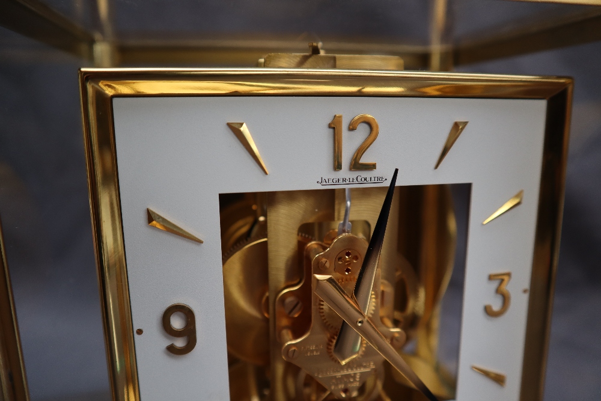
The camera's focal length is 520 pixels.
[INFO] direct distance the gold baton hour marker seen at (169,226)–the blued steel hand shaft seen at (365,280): 52 mm
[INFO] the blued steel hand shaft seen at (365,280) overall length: 53 mm
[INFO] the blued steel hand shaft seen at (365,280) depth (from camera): 137 mm
